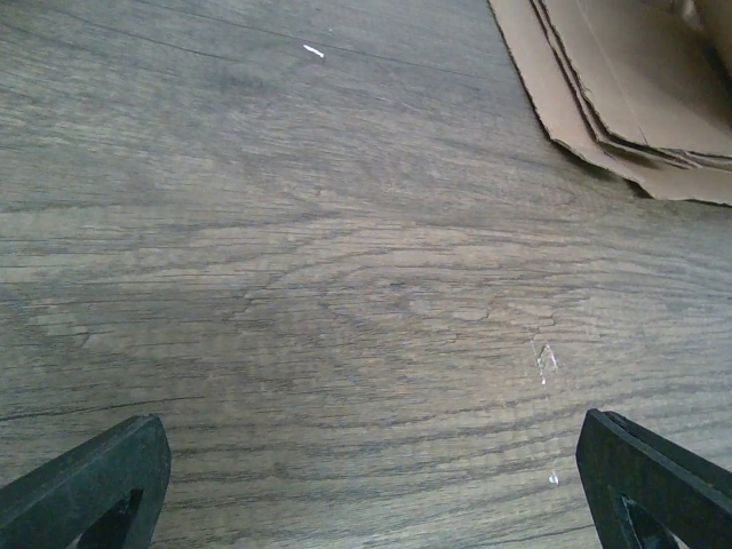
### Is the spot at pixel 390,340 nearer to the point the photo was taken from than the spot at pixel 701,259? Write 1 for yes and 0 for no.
1

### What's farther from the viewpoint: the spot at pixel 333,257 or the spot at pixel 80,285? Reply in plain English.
Probably the spot at pixel 333,257.

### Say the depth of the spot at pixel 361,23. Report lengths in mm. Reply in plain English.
The camera is 318 mm from the spot at pixel 361,23.

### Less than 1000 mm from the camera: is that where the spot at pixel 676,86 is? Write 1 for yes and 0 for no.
1

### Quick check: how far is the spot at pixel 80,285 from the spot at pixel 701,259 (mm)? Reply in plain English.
I get 403 mm.

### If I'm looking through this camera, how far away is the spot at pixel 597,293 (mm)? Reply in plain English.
I'd estimate 278 mm.

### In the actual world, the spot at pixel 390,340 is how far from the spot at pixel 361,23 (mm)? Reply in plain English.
I get 237 mm.

